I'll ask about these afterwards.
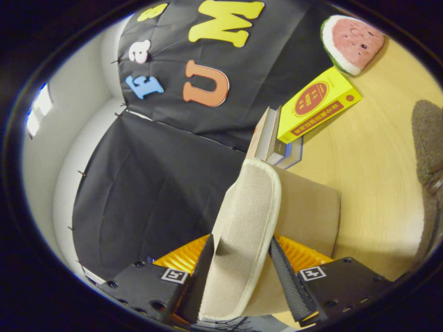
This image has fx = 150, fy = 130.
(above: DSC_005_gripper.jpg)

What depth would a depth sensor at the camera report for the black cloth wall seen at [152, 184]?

Roughly 1.06 m.

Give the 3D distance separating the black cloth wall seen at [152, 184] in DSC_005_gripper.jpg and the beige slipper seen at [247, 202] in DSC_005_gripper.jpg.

Around 1.09 m.

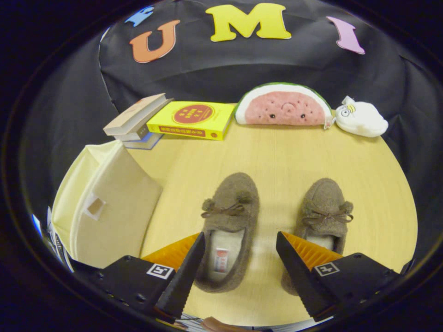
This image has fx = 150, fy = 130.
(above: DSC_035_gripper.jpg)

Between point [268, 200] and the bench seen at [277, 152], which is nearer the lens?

I'd say point [268, 200].

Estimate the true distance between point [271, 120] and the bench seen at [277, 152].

Around 0.12 m, point to point.

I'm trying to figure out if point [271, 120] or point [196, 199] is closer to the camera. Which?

Point [196, 199] is nearer the lens.

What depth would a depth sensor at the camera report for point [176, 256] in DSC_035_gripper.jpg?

Roughly 0.09 m.

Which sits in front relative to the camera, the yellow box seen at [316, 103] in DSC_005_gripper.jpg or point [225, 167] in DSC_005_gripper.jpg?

Closer: the yellow box seen at [316, 103] in DSC_005_gripper.jpg

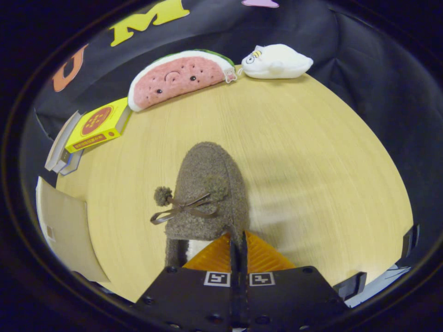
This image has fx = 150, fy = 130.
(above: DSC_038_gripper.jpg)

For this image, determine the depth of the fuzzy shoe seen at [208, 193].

Estimated at 0.15 m.

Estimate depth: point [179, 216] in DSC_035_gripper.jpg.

I'd say 0.26 m.

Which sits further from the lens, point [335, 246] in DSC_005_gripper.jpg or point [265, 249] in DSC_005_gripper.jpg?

Point [335, 246] in DSC_005_gripper.jpg, it's more distant.

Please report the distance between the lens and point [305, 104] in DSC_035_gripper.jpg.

Roughly 0.34 m.

